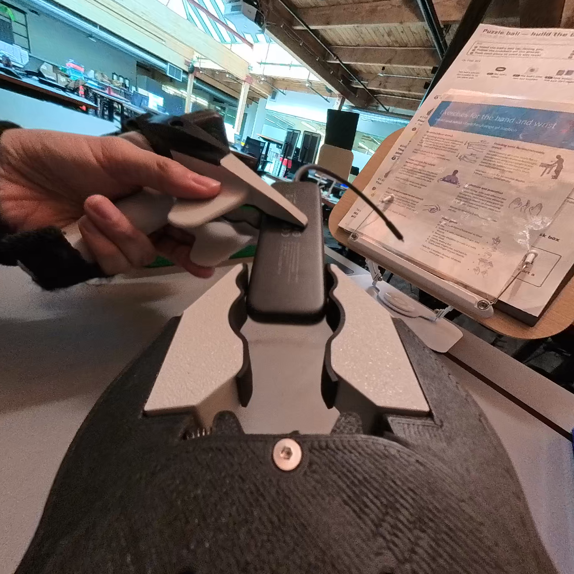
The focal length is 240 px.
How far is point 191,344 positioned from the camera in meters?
0.079

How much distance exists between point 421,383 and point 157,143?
0.194 m

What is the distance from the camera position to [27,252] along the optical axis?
130 millimetres

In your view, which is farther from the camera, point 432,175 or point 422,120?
point 422,120

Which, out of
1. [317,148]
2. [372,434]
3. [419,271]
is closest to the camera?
[372,434]

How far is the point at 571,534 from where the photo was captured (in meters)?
0.189

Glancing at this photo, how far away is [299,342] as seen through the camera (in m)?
0.282

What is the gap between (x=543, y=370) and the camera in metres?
1.506

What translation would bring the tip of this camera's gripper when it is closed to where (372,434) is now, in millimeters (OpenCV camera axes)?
(24, 55, -86)

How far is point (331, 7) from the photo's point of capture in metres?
4.297

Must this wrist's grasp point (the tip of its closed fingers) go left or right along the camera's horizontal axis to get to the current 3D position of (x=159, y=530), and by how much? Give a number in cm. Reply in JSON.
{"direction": "left", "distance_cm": 2.1}

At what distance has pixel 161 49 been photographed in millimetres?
4957

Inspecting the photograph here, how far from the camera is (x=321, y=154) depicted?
1.984m

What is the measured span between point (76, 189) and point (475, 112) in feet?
1.715

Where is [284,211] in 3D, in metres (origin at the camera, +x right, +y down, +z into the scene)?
(-0.002, -0.046, 0.145)

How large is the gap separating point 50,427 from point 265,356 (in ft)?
0.517

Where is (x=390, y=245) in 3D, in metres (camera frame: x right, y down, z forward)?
(0.156, -0.062, 0.363)

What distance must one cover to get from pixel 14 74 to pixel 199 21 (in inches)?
201.74

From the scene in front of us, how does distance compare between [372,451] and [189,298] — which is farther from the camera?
[189,298]

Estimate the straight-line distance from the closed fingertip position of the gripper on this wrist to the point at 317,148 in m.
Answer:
2.920

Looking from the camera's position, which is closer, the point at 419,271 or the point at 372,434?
the point at 372,434

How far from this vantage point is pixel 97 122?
1.205 m

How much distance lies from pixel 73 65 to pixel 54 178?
6.854 m

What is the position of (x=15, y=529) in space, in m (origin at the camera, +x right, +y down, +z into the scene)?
(-0.120, 0.107, 0.106)

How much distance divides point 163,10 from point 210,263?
23.841 ft

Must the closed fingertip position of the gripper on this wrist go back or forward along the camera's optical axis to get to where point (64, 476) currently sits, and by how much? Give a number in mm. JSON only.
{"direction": "back", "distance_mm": 103}

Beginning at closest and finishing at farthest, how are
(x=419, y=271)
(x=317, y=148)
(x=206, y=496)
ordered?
(x=206, y=496)
(x=419, y=271)
(x=317, y=148)
